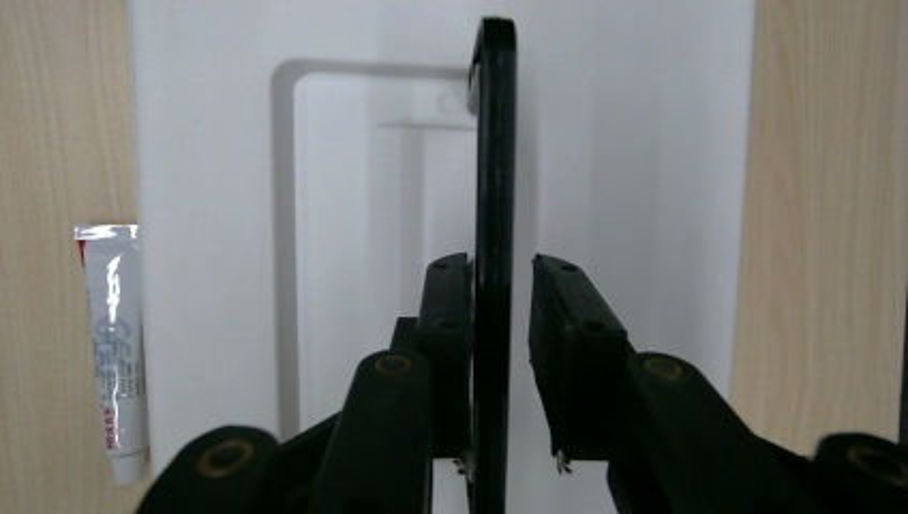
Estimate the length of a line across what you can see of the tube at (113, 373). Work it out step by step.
Physical size ≈ 13.5 cm
Edges: (106, 226), (119, 483)
Size in the image = √((119 - 106)² + (483 - 226)²) = 257 px
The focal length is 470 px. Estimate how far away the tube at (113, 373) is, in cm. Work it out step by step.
Depth = focal length × physical size / size in the image = 470 × 13.5 / 257 = 24.7 cm
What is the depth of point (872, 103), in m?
0.32
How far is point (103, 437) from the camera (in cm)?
25.2
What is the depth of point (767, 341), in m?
0.33
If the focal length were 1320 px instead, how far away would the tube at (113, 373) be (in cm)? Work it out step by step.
Depth = focal length × physical size / size in the image = 1320 × 13.5 / 257 = 69.3 cm
